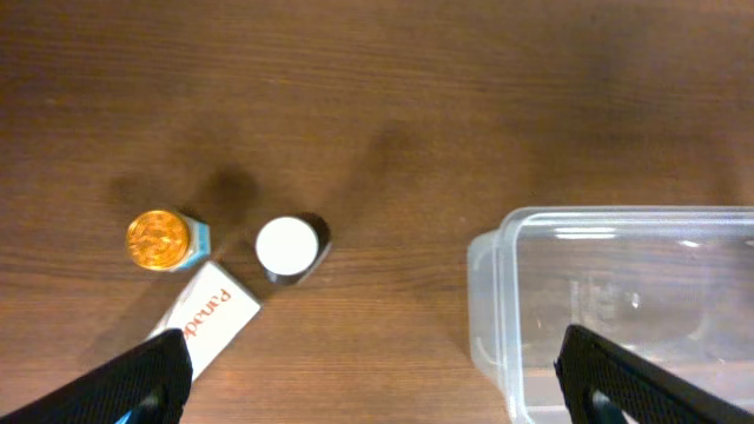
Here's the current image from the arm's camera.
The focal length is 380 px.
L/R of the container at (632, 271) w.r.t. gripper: Right
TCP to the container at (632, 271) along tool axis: 0.207 metres
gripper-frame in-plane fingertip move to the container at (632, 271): Right: 0.224 metres, then down: 0.122 metres
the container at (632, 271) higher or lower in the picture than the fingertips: Higher
